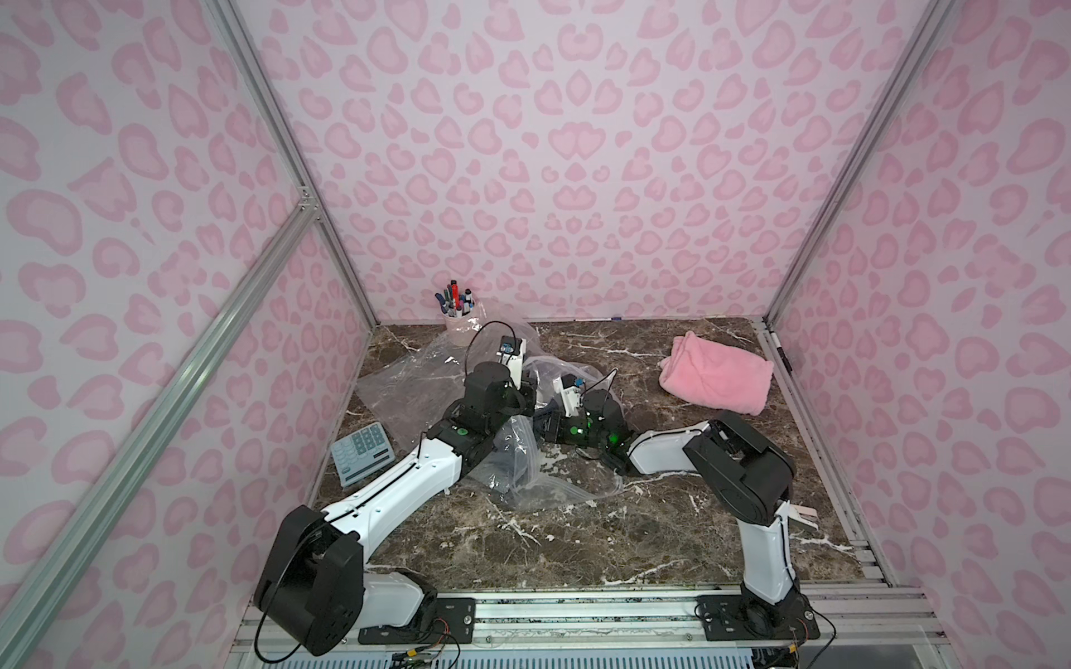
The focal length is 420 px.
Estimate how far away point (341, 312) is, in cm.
112.4
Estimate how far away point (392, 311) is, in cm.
125.4
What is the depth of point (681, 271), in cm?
114.7
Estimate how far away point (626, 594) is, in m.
0.789
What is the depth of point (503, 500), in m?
0.881
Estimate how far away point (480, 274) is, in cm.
114.9
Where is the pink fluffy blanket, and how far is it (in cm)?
(706, 373), 106.2 cm
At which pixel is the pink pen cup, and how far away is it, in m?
(462, 330), 1.093 m
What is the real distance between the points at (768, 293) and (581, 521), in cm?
84.4
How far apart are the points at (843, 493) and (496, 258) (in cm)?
99.7
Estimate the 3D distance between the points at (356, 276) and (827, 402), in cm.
126.8
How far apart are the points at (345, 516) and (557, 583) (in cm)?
49.0
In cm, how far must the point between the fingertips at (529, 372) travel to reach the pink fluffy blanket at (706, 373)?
49.2
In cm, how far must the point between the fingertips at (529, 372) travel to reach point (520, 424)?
10.6
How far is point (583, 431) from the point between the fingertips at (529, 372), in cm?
16.0
